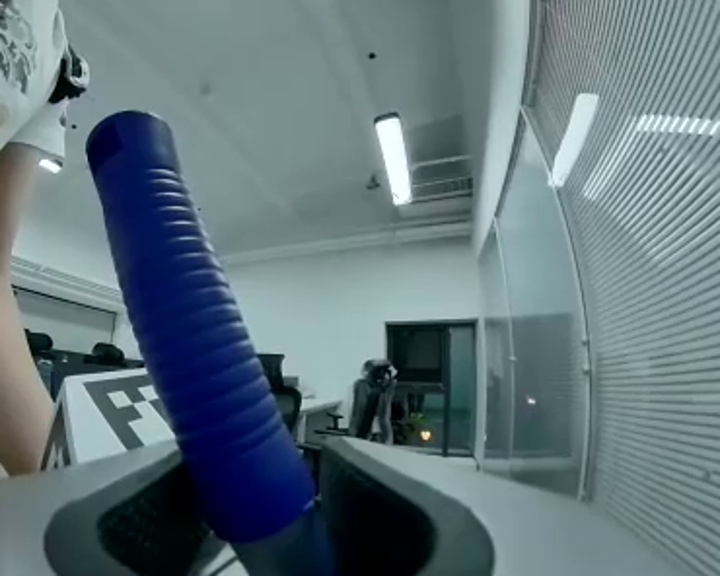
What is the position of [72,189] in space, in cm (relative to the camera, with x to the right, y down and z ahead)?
(-462.1, -174.8, 322.5)

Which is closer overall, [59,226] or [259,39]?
[259,39]

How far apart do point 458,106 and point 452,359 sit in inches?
133.32

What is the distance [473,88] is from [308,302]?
374.4 cm

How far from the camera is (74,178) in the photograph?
3066 millimetres

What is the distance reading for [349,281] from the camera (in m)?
4.83

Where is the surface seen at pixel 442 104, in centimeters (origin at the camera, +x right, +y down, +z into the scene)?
(105.0, -208.3, 320.3)

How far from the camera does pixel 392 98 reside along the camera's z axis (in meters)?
3.10

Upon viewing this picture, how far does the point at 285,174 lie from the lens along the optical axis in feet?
13.80

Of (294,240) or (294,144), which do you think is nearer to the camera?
(294,144)

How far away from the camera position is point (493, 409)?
3.17 meters

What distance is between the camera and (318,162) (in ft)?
13.17

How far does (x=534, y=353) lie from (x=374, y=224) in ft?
10.69

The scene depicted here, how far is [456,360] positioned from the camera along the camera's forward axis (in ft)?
14.80

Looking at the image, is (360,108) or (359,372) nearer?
(360,108)

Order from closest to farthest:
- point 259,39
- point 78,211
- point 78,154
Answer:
point 259,39 → point 78,154 → point 78,211

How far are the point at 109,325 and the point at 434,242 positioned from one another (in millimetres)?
6212

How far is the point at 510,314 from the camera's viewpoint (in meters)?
2.76

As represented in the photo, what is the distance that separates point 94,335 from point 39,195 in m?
2.85

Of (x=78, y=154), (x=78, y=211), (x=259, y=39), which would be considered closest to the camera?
(x=259, y=39)

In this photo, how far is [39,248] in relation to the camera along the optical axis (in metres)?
2.95

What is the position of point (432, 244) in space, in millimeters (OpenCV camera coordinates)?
(1140, -670, 4702)

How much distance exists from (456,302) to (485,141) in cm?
225.9
